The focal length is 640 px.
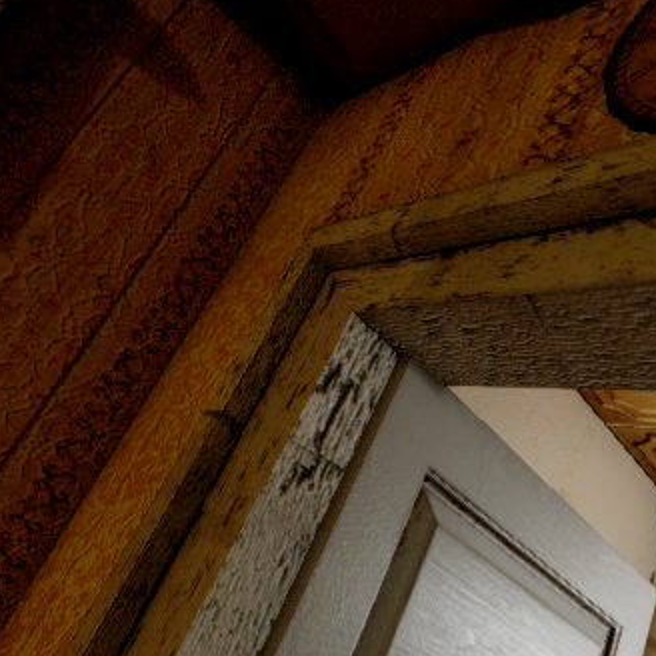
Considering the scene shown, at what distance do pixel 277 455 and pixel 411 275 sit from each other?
0.35 meters

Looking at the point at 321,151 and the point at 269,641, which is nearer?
the point at 269,641

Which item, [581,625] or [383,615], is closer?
[383,615]

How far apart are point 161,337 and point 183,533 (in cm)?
59

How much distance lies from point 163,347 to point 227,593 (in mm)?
724

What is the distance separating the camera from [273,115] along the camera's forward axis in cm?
171

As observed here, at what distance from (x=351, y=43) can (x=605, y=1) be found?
2.23 feet

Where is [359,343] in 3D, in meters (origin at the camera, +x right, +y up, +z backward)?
(0.05, -0.03, -1.06)

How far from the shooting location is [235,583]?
2.92 feet

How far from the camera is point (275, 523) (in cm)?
94

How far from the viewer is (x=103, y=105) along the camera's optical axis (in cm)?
143

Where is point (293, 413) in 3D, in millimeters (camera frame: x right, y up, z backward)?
(-53, -133, -993)

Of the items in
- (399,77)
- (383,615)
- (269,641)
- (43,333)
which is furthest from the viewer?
(399,77)

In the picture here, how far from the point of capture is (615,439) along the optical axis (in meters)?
2.78

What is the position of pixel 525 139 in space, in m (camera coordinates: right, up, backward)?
(0.32, 0.30, -1.04)

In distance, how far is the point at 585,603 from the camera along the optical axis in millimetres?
1425

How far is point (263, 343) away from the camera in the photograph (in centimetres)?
112

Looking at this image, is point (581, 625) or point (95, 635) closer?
point (95, 635)

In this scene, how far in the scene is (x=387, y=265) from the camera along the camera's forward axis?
3.52 feet

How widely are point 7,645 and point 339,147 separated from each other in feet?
4.19

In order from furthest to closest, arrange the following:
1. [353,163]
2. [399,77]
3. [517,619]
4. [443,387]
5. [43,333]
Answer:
[399,77] → [353,163] → [43,333] → [517,619] → [443,387]

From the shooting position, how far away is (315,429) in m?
0.99

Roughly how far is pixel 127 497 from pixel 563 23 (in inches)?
47.6
